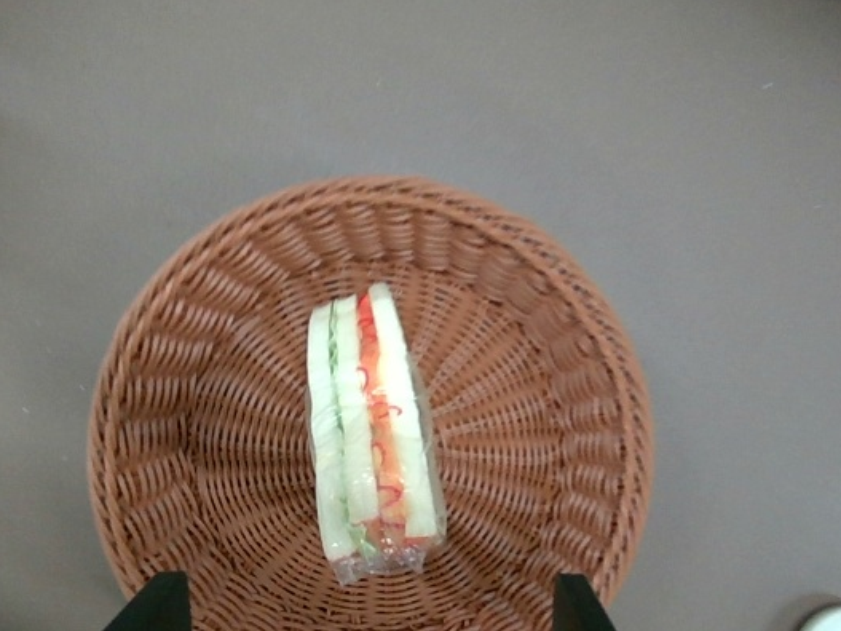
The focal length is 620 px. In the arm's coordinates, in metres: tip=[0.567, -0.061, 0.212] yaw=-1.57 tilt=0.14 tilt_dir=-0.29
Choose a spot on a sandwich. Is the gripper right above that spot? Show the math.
Sandwich: at (371, 432)
Spot straight below the gripper: (383, 508)
Offset right in the picture ≈ -0.005 m
Offset up in the picture ≈ 0.029 m
Picture right, in the arm's axes = (cos(yaw), sin(yaw)) = (cos(-1.57), sin(-1.57)) = (0.001, -1.000)
Picture up, in the arm's axes = (-sin(yaw), cos(yaw)) = (1.000, 0.001)
Move = offset right × picture right + offset up × picture up = -0.005 × (0.001, -1.000) + 0.029 × (1.000, 0.001) = (0.029, 0.005) m
Target = tip + move = (0.567, -0.061) + (0.029, 0.005) = (0.596, -0.056) m
Length of the move = √(0.029² + 0.005²) = 0.029 m
Lined up (within 0.02 m)? 0.029 ≥ 0.02, so no
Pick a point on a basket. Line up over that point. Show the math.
Basket: at (546, 361)
Spot straight below the gripper: (383, 508)
Offset right in the picture ≈ 0.094 m
Offset up in the picture ≈ 0.057 m
Picture right, in the arm's axes = (cos(yaw), sin(yaw)) = (cos(-1.57), sin(-1.57)) = (0.001, -1.000)
Picture up, in the arm's axes = (-sin(yaw), cos(yaw)) = (1.000, 0.001)
Move = offset right × picture right + offset up × picture up = 0.094 × (0.001, -1.000) + 0.057 × (1.000, 0.001) = (0.057, -0.094) m
Target = tip + move = (0.567, -0.061) + (0.057, -0.094) = (0.624, -0.155) m
Length of the move = √(0.057² + (-0.094)²) = 0.110 m
Already lined up (within 0.02 m)? 0.110 ≥ 0.02, so no
